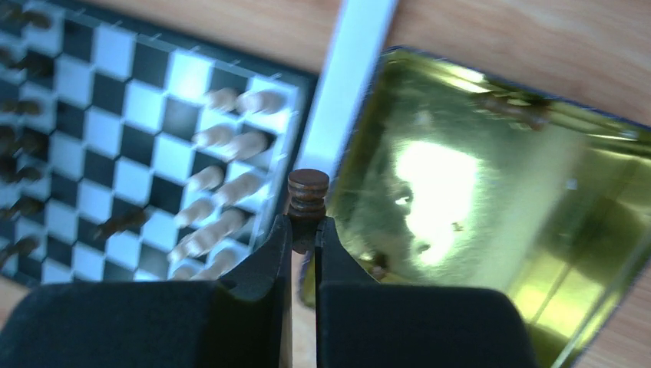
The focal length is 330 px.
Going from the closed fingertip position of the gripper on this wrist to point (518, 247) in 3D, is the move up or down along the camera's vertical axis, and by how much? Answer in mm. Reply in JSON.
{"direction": "down", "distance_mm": 26}

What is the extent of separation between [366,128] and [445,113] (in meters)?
0.053

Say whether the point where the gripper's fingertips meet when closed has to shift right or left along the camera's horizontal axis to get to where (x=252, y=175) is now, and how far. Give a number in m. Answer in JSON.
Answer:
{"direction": "left", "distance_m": 0.046}

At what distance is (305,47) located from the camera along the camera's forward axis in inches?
9.14

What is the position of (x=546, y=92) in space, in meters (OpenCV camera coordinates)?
(0.142, -0.057, 0.208)

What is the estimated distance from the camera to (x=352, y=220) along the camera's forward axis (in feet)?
0.821

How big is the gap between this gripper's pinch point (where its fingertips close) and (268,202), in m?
0.104

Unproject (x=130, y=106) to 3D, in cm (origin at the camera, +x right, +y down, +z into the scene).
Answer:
(-14.9, -5.8, 25.4)

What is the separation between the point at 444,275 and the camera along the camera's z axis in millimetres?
247

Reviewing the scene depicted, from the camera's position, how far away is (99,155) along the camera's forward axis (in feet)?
0.885

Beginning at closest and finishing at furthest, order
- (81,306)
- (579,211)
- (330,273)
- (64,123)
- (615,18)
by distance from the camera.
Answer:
(81,306)
(330,273)
(615,18)
(579,211)
(64,123)

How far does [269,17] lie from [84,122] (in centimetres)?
17.3

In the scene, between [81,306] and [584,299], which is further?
[584,299]

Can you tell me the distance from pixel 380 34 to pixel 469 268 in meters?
0.176

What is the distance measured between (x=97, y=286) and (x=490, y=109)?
23.1cm

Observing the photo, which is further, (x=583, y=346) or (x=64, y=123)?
(x=64, y=123)

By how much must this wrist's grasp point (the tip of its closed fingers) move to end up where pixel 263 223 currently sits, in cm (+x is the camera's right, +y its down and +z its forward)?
(-3.9, 1.2, 10.3)

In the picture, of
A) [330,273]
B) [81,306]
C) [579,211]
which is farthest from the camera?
[579,211]

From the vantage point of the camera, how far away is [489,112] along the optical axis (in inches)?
8.44

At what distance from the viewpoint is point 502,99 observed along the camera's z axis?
21.2cm

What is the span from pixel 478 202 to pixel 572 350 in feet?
0.410

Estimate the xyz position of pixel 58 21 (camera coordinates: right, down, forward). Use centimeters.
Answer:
(-20.2, -12.3, 25.0)

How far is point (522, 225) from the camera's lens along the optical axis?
226 millimetres

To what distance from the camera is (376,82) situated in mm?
220

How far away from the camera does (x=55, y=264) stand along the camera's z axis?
0.308m

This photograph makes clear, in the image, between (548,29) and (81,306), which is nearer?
(81,306)

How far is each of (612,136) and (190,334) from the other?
264mm
